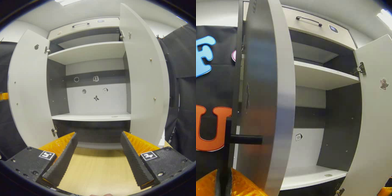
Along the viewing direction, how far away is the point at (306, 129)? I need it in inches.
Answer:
roughly 27.2 inches
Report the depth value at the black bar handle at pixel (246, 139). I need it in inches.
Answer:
roughly 4.0 inches
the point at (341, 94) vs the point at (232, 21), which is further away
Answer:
the point at (232, 21)
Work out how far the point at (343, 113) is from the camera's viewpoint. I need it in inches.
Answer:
roughly 24.4 inches
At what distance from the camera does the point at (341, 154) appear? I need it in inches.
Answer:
roughly 22.5 inches
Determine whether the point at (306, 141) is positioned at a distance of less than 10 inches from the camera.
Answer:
no
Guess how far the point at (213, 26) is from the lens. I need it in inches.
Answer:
roughly 28.0 inches
